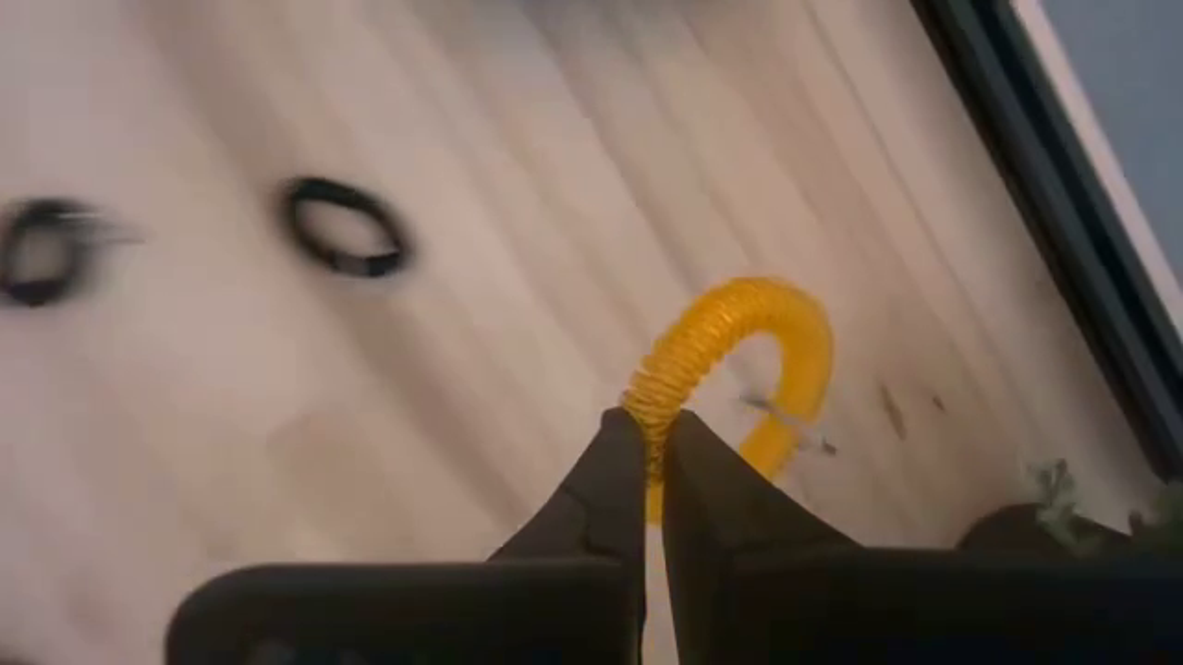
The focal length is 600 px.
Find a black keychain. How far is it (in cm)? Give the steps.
Position in the image: (309, 191)
Opposite edges: (281, 204), (409, 256)
Apparent span = √((409 - 281)² + (256 - 204)²) = 138 px
Real span ≈ 6.4 cm
Depth = focal length × real span / apparent span = 600 × 6.4 / 138 = 27.8 cm
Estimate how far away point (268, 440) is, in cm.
28.5
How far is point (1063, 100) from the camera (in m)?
0.232
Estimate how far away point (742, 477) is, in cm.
7.8
